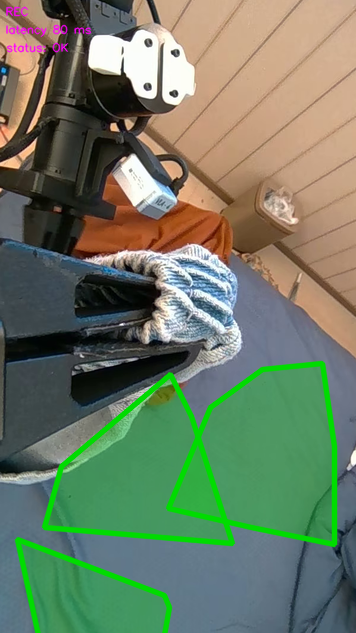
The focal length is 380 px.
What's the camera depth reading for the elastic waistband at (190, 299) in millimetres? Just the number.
117

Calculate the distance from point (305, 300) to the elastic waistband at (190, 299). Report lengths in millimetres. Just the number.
2013

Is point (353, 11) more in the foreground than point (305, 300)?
Yep.

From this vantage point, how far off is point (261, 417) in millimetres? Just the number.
925

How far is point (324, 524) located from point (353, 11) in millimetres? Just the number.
1375

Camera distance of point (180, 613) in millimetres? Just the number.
741

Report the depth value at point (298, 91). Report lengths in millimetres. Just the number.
1271

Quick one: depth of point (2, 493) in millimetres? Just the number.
615

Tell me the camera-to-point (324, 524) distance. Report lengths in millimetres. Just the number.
960

